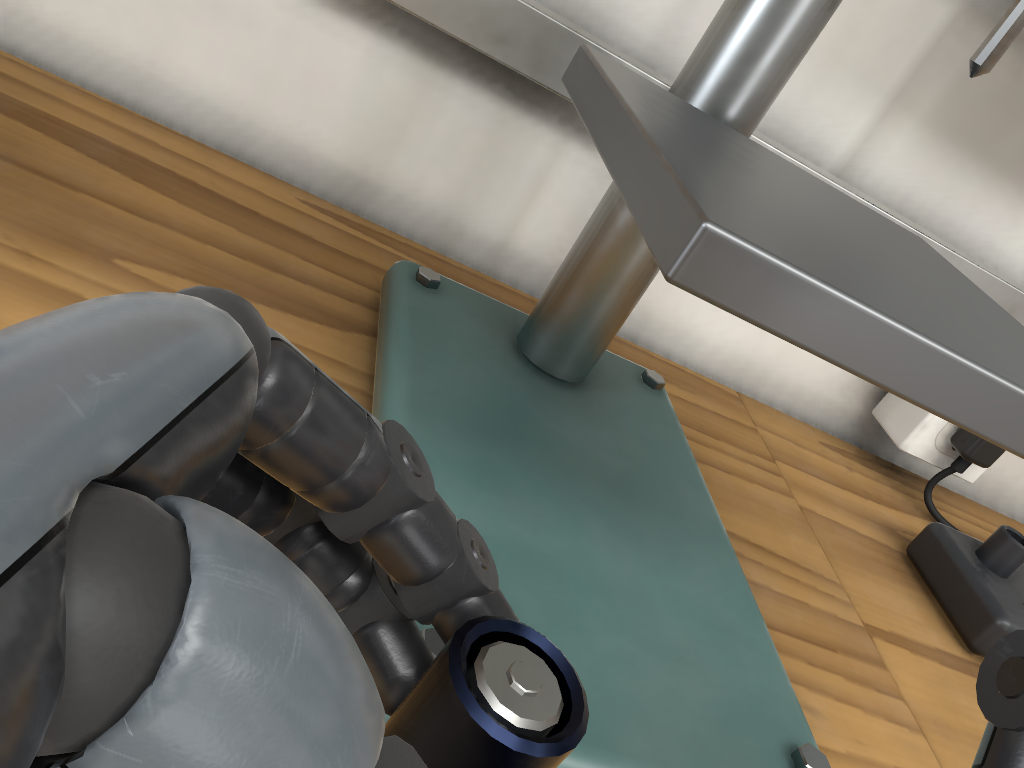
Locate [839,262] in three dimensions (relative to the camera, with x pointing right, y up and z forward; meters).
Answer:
(0.092, 0.034, 0.259)

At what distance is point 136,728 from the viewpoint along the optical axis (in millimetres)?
79

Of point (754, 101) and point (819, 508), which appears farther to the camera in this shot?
point (819, 508)

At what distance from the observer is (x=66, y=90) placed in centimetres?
57.2

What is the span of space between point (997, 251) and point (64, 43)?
0.698 metres

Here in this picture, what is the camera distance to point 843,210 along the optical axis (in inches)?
14.28

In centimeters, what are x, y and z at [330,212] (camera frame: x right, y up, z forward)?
(-12.4, 11.7, 62.8)

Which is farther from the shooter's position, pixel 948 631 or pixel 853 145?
pixel 853 145

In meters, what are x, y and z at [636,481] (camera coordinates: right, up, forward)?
(0.064, -0.050, 0.474)

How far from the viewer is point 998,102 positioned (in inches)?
26.32

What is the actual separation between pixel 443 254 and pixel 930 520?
17.50 inches

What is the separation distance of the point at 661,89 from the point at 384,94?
0.299m

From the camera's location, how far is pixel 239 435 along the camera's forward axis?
11.6 cm

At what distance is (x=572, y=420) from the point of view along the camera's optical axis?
492mm

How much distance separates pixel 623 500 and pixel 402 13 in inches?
14.04

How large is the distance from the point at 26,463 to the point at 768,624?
463 millimetres

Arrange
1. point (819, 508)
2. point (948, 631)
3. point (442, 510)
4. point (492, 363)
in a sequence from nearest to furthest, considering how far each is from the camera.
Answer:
point (442, 510)
point (492, 363)
point (948, 631)
point (819, 508)

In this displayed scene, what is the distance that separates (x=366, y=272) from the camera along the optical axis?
58.2 centimetres

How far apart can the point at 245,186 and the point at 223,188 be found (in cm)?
2.1

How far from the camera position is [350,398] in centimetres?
15.6

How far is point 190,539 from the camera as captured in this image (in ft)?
0.282

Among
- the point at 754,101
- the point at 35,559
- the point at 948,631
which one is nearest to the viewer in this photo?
the point at 35,559
